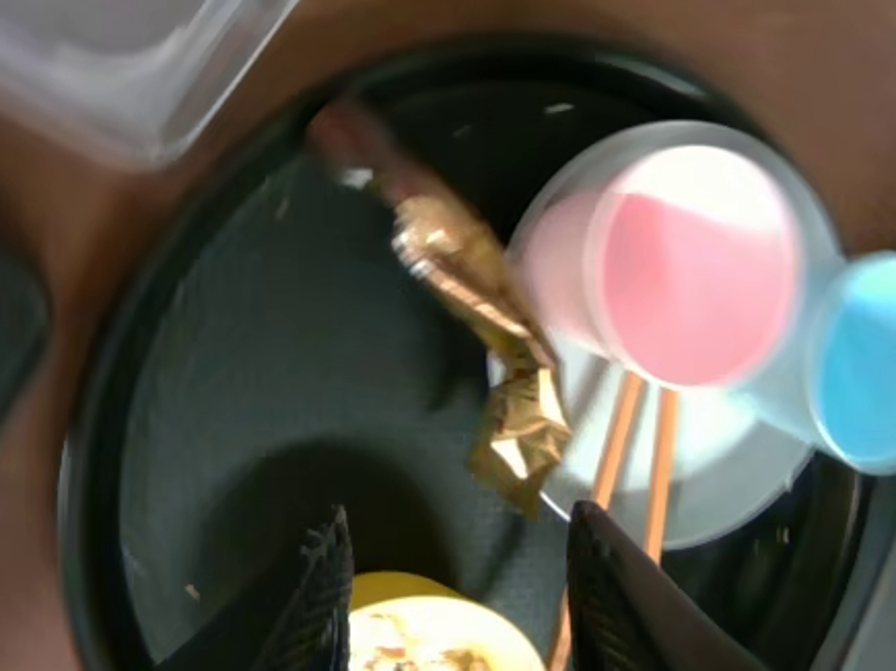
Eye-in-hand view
**does the gripper need to shift left to line up with the pink cup**
no

**does the gripper need to shift left to line up with the wooden chopstick @ x=602, y=476**
no

**does the gripper need to shift left to line up with the round tray @ x=287, y=381**
yes

**Give the distance from the end effector fingertips to the gold wrapper.**
approximately 14.7 centimeters

**I want to know how far the round tray @ x=287, y=381 is from the camera.**
approximately 25.3 centimeters

**How far forward, along the gripper's axis, is the wooden chopstick @ x=602, y=476 from the tips of the jaws?**
approximately 15.0 centimeters

